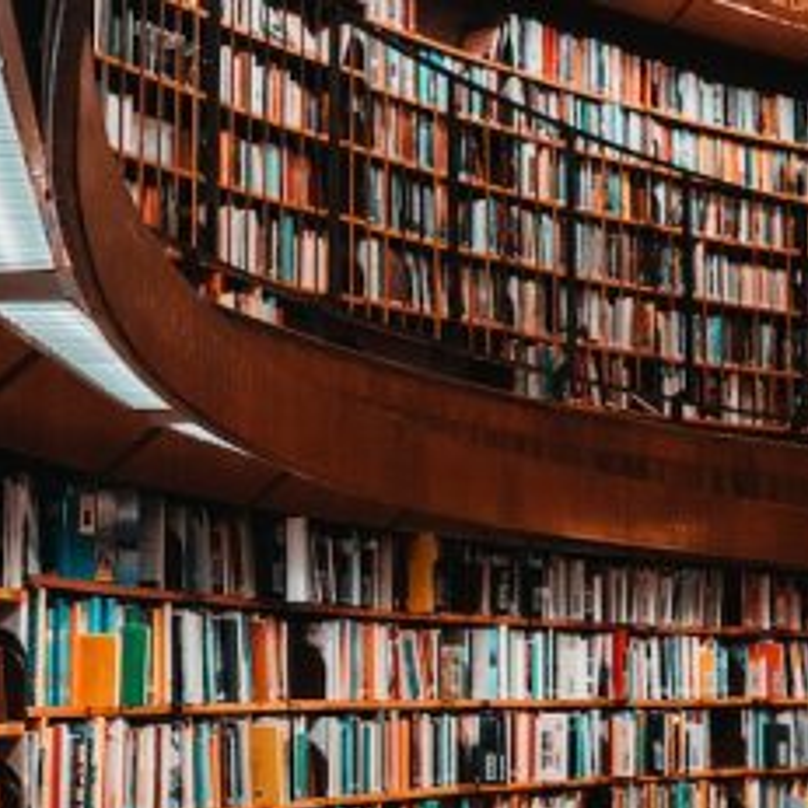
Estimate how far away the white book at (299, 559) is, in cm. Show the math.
Edges: (295, 516), (298, 602)
Actual size: about 24.3 cm
Apparent size = sqrt((298 - 295)^2 + (602 - 516)^2) = 86 px
Focal length: about 2020 px
Distance = focal length * actual size / apparent size = 2020 * 24.3 / 86 = 570.8 cm
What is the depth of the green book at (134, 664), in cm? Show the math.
Edges: (137, 610), (133, 706)
Actual size: about 24.0 cm
Apparent size = sqrt((137 - 133)^2 + (706 - 610)^2) = 96 px
Distance = focal length * actual size / apparent size = 2020 * 24.0 / 96 = 505.0 cm
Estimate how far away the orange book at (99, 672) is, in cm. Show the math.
Edges: (98, 633), (98, 710)
Actual size: about 18.6 cm
Apparent size = 710 - 633 = 77 px
Distance = focal length * actual size / apparent size = 2020 * 18.6 / 77 = 487.9 cm
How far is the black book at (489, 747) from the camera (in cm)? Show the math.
Edges: (490, 713), (489, 782)
Actual size: about 22.8 cm
Apparent size = sqrt((490 - 489)^2 + (782 - 713)^2) = 69 px
Distance = focal length * actual size / apparent size = 2020 * 22.8 / 69 = 667.5 cm
